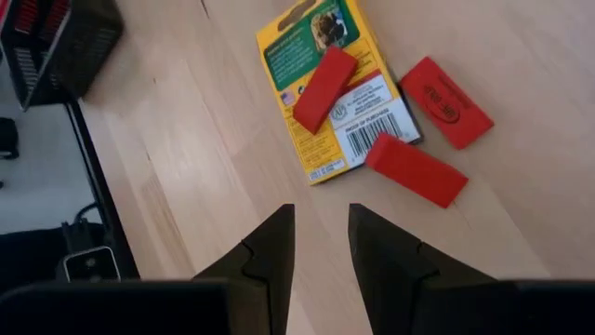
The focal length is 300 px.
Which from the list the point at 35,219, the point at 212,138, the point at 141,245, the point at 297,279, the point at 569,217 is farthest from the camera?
the point at 35,219

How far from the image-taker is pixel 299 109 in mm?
184

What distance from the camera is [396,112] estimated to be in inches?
6.32

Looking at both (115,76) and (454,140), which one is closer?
(454,140)

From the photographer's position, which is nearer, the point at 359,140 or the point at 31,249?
the point at 359,140

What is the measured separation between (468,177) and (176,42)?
0.843 ft

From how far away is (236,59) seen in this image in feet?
0.768

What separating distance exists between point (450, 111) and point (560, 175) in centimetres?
5.5

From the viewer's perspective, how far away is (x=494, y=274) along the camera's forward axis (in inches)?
5.94

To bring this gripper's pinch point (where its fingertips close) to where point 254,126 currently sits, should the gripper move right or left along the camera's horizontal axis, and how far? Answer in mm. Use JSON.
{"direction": "left", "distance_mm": 42}

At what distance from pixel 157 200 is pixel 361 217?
260mm

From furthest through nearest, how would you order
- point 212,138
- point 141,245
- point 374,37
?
point 141,245 → point 212,138 → point 374,37

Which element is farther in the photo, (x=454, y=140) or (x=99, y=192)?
(x=99, y=192)

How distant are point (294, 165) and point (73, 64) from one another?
27.6cm

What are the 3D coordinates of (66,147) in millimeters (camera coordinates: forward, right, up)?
(2240, -1709, 141)

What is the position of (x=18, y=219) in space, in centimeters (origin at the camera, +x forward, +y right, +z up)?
(276.3, -255.0, -48.5)

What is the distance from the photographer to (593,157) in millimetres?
130

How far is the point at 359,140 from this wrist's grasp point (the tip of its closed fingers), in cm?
7.5

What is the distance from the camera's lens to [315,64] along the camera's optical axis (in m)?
0.184

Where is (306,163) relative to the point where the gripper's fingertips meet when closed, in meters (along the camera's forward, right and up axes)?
(0.082, -0.004, 0.021)

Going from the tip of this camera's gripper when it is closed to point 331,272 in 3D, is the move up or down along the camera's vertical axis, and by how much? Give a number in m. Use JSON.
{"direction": "down", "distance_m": 0.051}

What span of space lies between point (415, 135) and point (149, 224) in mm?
272

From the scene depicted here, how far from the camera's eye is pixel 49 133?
2.386 m

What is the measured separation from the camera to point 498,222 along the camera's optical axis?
5.85 inches

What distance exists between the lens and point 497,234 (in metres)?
0.149

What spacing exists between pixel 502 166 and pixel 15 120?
372.4 centimetres

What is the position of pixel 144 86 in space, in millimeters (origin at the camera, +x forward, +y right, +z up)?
(300, -151, 80)
